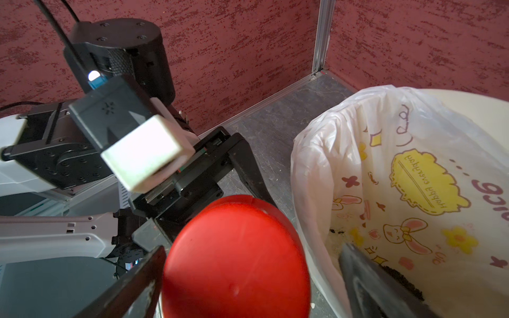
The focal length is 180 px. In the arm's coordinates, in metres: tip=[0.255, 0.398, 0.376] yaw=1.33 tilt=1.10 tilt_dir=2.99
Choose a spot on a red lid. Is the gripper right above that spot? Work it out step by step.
Red lid: pixel (236, 268)
Spot straight below the gripper: (252, 257)
Error right in the picture ≈ -0.004 m
Error up in the picture ≈ -0.006 m
Picture right, in the arm's axes = (cos(yaw), sin(yaw)) = (cos(1.33), sin(1.33)) = (0.238, 0.971)
Picture up, in the arm's axes = (-sin(yaw), cos(yaw)) = (-0.971, 0.238)
Move = error right × picture right + error up × picture up = -0.004 × (0.238, 0.971) + (-0.006) × (-0.971, 0.238) = (0.005, -0.005) m
Goal = tip + move = (0.255, 0.398) + (0.005, -0.005) = (0.260, 0.393) m
Distance to move = √(0.005² + (-0.005)²) = 0.007 m
Lined up (within 0.02 m)? 0.007 < 0.02, so yes
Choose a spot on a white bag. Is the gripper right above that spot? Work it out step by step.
White bag: pixel (400, 172)
Spot straight below the gripper: (252, 257)
Error right in the picture ≈ 0.195 m
Error up in the picture ≈ 0.122 m
Picture right, in the arm's axes = (cos(yaw), sin(yaw)) = (cos(1.33), sin(1.33)) = (0.238, 0.971)
Picture up, in the arm's axes = (-sin(yaw), cos(yaw)) = (-0.971, 0.238)
Move = error right × picture right + error up × picture up = 0.195 × (0.238, 0.971) + 0.122 × (-0.971, 0.238) = (-0.072, 0.218) m
Goal = tip + move = (0.255, 0.398) + (-0.072, 0.218) = (0.183, 0.616) m
Distance to move = √((-0.072)² + 0.218²) = 0.230 m
Lined up (within 0.02 m)? 0.230 ≥ 0.02, so no
